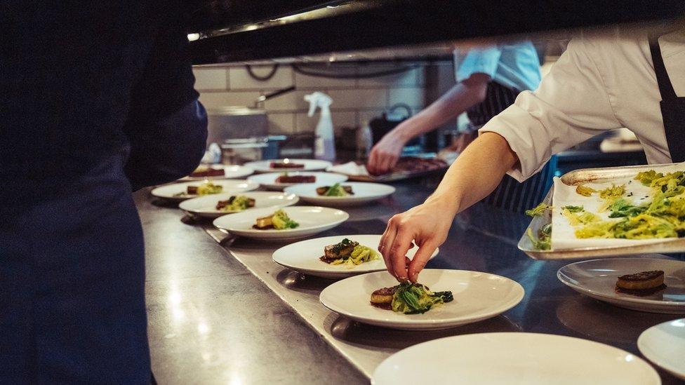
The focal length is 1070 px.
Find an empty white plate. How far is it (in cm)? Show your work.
Pixel: (514, 362)
Opposite edges: (384, 362), (653, 368)
Span in pixels = sqrt((653 - 384)^2 + (368 - 362)^2) = 269 px
Actual span: about 30.6 cm
Depth = focal length * actual span / span in pixels = 1070 * 30.6 / 269 = 121.7 cm
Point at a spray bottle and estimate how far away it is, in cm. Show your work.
Pixel: (322, 126)
Opposite edges: (317, 92), (327, 160)
Span in pixels = sqrt((327 - 317)^2 + (160 - 92)^2) = 69 px
Actual span: about 23.0 cm
Depth = focal length * actual span / span in pixels = 1070 * 23.0 / 69 = 356.7 cm
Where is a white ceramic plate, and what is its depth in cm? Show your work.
Pixel: (444, 316)
Opposite edges: (321, 301), (523, 296)
Span in pixels = sqrt((523 - 321)^2 + (301 - 296)^2) = 202 px
Actual span: about 27.0 cm
Depth = focal length * actual span / span in pixels = 1070 * 27.0 / 202 = 143.0 cm
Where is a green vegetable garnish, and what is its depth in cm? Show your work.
Pixel: (417, 299)
Opposite edges: (392, 299), (453, 297)
Span in pixels = sqrt((453 - 392)^2 + (299 - 297)^2) = 61 px
Actual span: about 8.0 cm
Depth = focal length * actual span / span in pixels = 1070 * 8.0 / 61 = 140.3 cm
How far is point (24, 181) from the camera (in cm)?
124.1
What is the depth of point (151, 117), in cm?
143.8
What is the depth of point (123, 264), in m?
1.28
